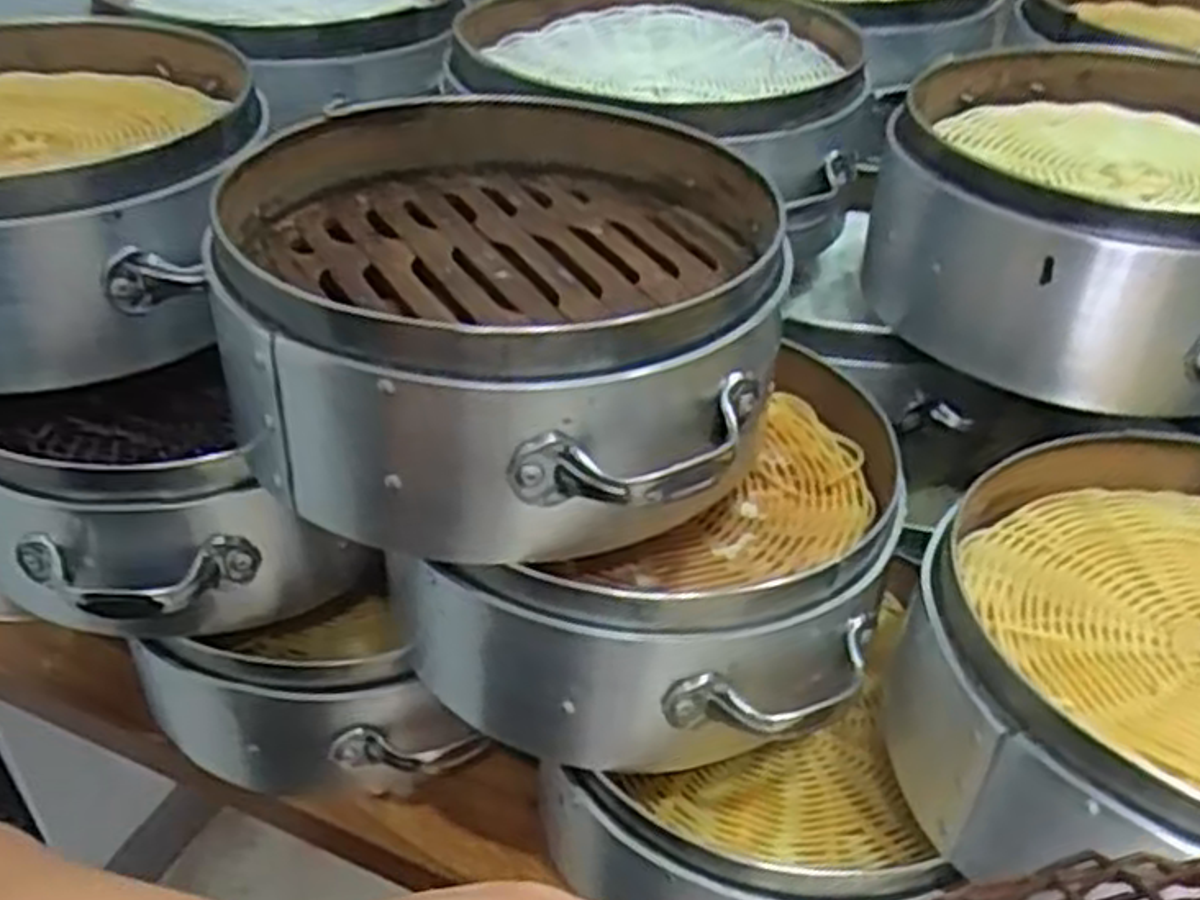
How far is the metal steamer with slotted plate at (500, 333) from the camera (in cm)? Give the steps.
Edge pixels: (206, 279), (791, 279)
True size ≈ 20.6 cm
Apparent size = 791 − 206 = 585 px
Focal length ≈ 1110 px
Distance from the camera = focal length × true size / apparent size = 1110 × 20.6 / 585 = 39.1 cm
